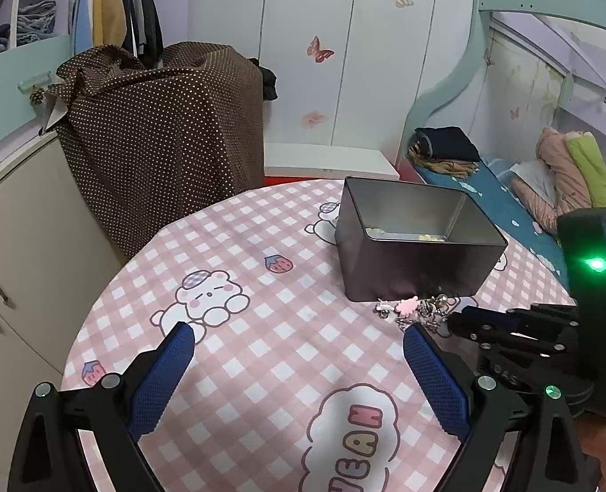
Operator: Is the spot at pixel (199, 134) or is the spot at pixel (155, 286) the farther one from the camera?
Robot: the spot at pixel (199, 134)
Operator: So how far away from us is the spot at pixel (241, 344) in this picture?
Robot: approx. 18.5 centimetres
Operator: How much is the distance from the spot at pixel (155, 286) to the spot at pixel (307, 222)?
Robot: approx. 17.1 centimetres
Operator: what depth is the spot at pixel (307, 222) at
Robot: approx. 30.0 centimetres
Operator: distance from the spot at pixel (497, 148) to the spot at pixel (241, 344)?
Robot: approx. 180.4 centimetres
